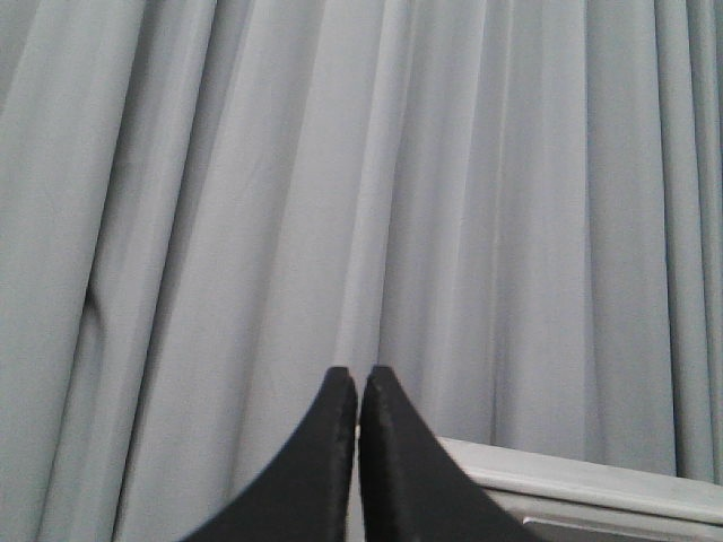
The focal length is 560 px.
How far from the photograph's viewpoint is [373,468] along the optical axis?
8.7cm

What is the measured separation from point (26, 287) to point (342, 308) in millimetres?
336

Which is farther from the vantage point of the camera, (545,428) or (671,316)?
(671,316)

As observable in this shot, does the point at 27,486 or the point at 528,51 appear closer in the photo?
the point at 27,486

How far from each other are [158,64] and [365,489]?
2.304 feet

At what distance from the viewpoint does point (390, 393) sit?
98 mm

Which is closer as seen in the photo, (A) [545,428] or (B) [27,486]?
(B) [27,486]

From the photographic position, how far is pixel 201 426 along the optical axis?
0.598 metres

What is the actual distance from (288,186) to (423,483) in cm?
65.6

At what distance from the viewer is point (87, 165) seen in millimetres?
619

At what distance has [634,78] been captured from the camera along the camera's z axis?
0.796 meters

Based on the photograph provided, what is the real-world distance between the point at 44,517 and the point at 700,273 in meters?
0.825

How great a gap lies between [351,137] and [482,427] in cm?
40.2

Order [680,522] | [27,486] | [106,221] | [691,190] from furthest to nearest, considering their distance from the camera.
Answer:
[691,190] → [106,221] → [27,486] → [680,522]

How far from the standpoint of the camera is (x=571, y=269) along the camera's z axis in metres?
0.704

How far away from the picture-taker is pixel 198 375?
0.609 m

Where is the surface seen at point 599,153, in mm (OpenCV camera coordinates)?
(332, -134, 784)

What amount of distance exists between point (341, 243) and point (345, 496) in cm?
62.0

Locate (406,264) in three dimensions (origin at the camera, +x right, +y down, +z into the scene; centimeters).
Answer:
(5.7, 2.1, 72.4)

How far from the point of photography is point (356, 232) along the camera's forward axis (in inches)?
27.09

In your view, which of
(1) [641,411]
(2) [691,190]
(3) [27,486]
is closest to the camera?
(3) [27,486]

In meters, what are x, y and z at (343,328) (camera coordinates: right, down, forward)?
(-0.021, 0.094, 0.655)

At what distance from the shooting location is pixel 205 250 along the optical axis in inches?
25.43
